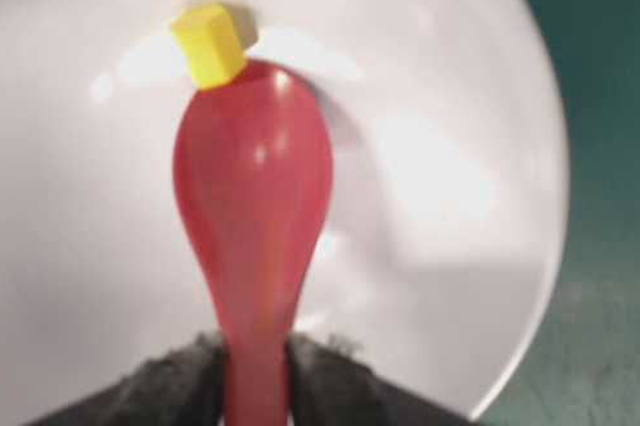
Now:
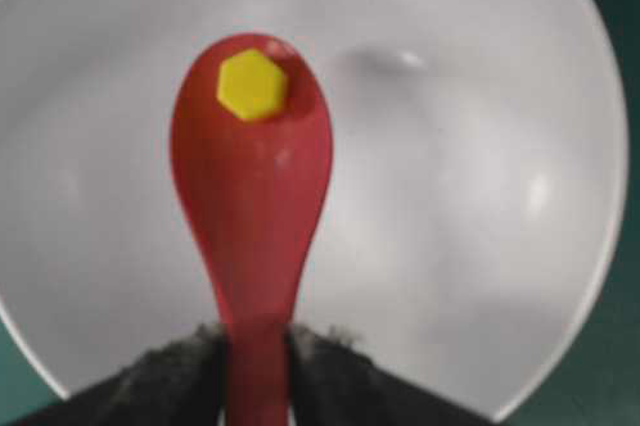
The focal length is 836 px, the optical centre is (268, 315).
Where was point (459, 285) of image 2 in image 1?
[416, 254]
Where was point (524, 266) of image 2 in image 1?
[485, 256]
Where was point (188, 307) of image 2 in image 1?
[124, 261]
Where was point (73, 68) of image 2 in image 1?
out of view
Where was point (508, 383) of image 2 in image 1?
[458, 387]
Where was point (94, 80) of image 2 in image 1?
out of view
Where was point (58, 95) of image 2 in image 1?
out of view
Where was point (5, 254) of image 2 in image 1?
out of view
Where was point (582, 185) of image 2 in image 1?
[552, 191]
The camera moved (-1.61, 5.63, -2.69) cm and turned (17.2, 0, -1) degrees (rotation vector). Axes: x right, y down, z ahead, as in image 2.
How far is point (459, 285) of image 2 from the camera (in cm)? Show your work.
In image 1: (416, 254)
Lens distortion: small
With the camera's turn undone = (416, 254) rotated by (-17.2, 0, 1) degrees = (418, 511)
Shift in y = 511 − 285 = 226 px
Pixels from centre = 511 − 315 = 196 px
Depth = (focal length × move down − pixels from centre × move ahead) / shift = (836 × 5.63 − 196 × (-2.69)) / 226 = (4706.68 − (-527.24)) / 226 = 5233.92 / 226 = 23.2 cm
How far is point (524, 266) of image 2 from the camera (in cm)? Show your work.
In image 1: (485, 256)
Lens distortion: small
With the camera's turn undone = (485, 256) rotated by (-17.2, 0, 1) degrees = (489, 514)
Shift in y = 514 − 266 = 248 px
Pixels from centre = 514 − 315 = 199 px
Depth = (focal length × move down − pixels from centre × move ahead) / shift = (836 × 5.63 − 199 × (-2.69)) / 248 = (4706.68 − (-535.31)) / 248 = 5241.99 / 248 = 21.1 cm
